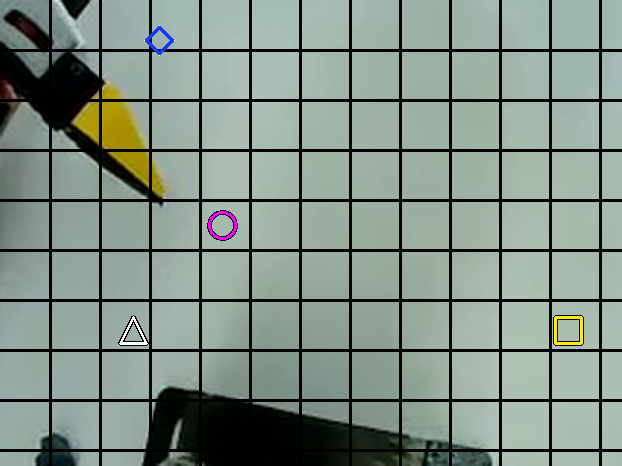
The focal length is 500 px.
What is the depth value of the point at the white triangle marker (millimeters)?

Around 217 mm.

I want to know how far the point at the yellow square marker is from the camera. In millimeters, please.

Around 191 mm.

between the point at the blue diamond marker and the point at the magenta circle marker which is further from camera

The point at the blue diamond marker.

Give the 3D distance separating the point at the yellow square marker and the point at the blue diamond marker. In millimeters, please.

Around 293 mm.

